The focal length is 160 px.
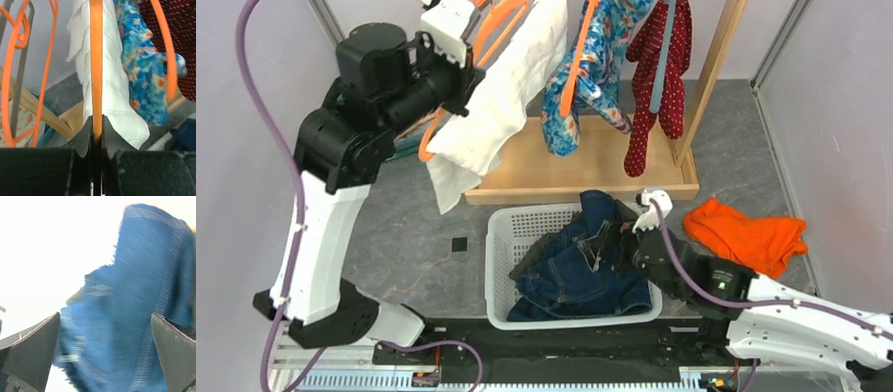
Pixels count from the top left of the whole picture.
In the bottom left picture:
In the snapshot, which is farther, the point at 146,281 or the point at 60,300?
the point at 60,300

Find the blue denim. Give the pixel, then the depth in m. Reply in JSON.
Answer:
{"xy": [153, 298], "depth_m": 0.156}

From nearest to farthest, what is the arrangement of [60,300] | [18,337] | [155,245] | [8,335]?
1. [18,337]
2. [155,245]
3. [60,300]
4. [8,335]

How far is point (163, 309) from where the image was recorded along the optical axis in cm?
15.7

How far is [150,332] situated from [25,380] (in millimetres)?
118

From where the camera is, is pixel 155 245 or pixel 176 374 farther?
pixel 155 245

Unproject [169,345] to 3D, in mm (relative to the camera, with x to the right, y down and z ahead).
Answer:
(48, 35, 104)

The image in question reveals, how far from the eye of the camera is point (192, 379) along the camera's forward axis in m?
0.07

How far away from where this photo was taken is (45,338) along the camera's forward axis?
11.6 cm

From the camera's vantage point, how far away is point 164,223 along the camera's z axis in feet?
0.49

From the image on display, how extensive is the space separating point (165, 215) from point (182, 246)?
35 mm

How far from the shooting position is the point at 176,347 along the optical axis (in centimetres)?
9.3

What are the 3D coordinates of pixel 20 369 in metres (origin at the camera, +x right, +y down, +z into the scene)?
(-0.040, 0.038, 0.083)

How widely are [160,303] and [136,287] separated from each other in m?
0.03

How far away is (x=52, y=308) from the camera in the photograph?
397mm

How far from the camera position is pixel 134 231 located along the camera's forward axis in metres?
0.16

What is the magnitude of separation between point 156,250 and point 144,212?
4.0 cm

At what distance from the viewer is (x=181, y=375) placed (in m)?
0.09
